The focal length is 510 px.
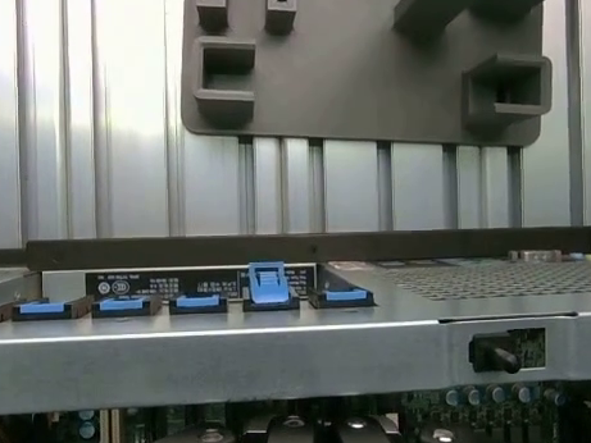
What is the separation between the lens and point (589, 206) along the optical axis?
30.4cm

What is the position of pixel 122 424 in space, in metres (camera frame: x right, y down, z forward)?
(-0.086, 0.101, 0.250)

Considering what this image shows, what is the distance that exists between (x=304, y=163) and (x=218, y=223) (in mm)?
59

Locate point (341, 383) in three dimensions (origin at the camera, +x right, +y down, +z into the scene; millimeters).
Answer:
(11, 38, 117)

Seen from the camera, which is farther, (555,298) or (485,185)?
(485,185)

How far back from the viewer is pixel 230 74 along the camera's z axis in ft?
0.89

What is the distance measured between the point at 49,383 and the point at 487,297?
0.12 metres

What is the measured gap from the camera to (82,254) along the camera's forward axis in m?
0.26

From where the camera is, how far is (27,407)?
0.360 ft

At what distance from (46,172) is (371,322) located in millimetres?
218

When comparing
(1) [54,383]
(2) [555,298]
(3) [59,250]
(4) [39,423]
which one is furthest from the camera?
(3) [59,250]

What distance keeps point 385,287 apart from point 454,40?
0.18 metres

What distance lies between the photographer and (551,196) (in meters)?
0.30

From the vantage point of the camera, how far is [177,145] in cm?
27.7

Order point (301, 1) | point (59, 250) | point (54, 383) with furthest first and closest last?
1. point (301, 1)
2. point (59, 250)
3. point (54, 383)

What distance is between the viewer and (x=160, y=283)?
260mm

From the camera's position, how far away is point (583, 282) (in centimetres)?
17.9

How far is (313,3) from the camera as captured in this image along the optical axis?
0.28 m

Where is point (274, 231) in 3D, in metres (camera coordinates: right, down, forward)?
(-0.012, 0.005, 0.282)

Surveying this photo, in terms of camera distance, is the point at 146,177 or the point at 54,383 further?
the point at 146,177

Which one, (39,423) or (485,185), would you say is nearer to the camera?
(39,423)

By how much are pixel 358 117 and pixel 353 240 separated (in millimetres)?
70

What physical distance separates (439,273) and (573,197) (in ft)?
0.46
